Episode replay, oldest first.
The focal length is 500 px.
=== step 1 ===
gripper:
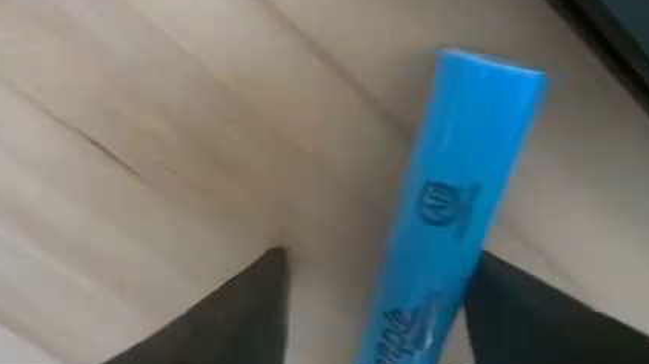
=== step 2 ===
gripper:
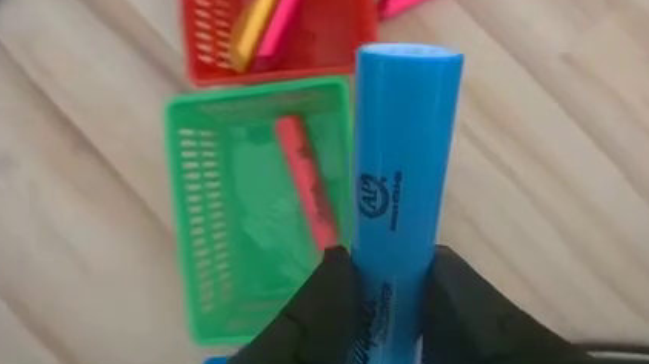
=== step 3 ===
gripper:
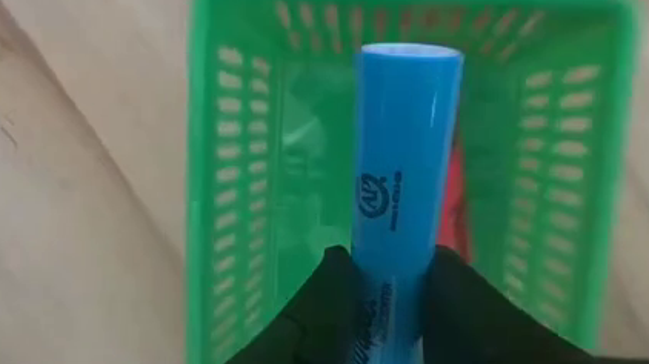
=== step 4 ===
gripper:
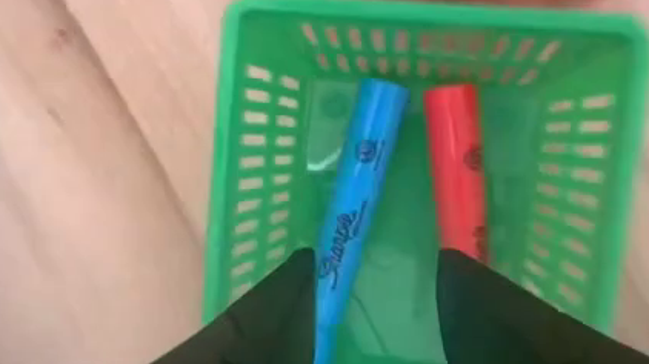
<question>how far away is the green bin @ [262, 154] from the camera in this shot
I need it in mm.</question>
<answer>165</answer>
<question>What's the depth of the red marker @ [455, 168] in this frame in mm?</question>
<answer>169</answer>
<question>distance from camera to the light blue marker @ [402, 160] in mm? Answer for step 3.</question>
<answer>82</answer>
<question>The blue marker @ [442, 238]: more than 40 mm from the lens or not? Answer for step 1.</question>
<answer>Yes</answer>
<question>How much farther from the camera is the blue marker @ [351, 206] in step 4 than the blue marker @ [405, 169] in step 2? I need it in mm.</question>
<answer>95</answer>
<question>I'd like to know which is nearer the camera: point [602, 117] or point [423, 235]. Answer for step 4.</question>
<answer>point [602, 117]</answer>
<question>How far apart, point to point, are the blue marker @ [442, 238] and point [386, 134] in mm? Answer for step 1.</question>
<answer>25</answer>
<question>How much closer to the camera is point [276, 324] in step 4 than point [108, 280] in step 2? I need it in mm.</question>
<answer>304</answer>
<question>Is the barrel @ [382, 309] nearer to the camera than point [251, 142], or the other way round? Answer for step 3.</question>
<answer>barrel @ [382, 309]</answer>
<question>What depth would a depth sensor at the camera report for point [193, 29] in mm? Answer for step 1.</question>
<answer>90</answer>
